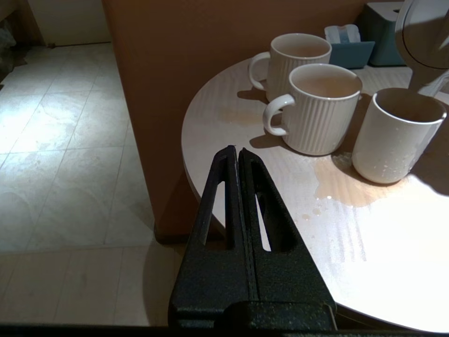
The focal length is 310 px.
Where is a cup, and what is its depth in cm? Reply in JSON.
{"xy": [318, 103], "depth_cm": 37.6}
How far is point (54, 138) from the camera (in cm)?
166.6
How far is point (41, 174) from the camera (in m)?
1.481
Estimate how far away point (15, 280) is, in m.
1.131
